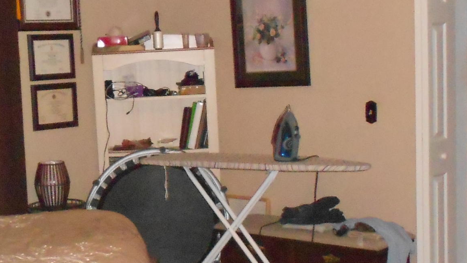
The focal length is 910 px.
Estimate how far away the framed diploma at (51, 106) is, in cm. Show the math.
Edges: (54, 83), (54, 129)
Physical size across the view ≈ 27.7 cm
Apparent size = 129 - 83 = 46 px
Depth = focal length × physical size / apparent size = 910 × 27.7 / 46 = 548.0 cm
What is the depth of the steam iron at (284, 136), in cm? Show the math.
Edges: (287, 105), (286, 161)
Physical size across the view ≈ 28.9 cm
Apparent size = √((287 - 286)² + (161 - 105)²) = 56 px
Depth = focal length × physical size / apparent size = 910 × 28.9 / 56 = 469.6 cm
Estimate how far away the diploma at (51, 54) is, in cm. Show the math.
Edges: (28, 57), (75, 57)
Physical size across the view ≈ 28.7 cm
Apparent size = 75 - 28 = 47 px
Depth = focal length × physical size / apparent size = 910 × 28.7 / 47 = 555.7 cm
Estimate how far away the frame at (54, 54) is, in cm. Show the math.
Edges: (28, 56), (75, 56)
Physical size across the view ≈ 28.7 cm
Apparent size = 75 - 28 = 47 px
Depth = focal length × physical size / apparent size = 910 × 28.7 / 47 = 555.7 cm
